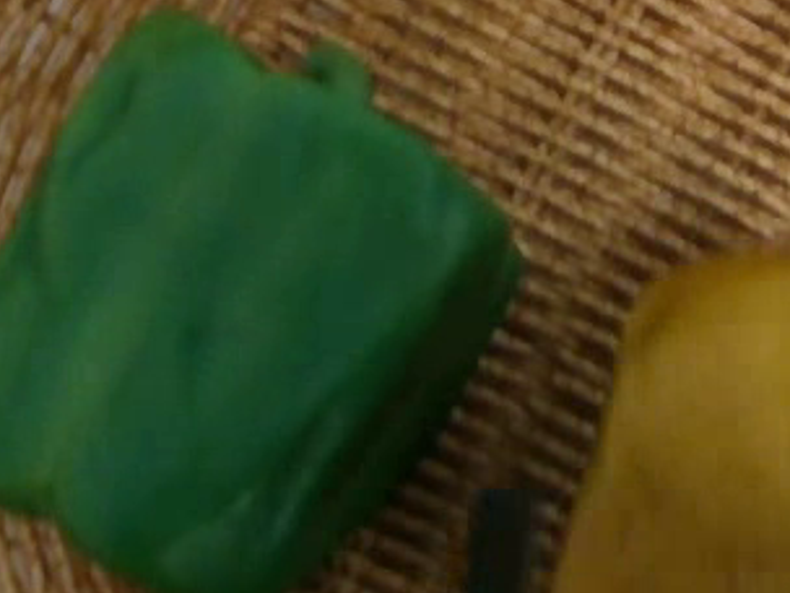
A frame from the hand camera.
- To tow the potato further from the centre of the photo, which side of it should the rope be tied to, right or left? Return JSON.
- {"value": "right"}
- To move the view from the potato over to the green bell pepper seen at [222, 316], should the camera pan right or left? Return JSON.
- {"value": "left"}
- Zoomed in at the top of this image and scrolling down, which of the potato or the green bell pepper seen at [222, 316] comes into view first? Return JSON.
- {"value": "the green bell pepper"}
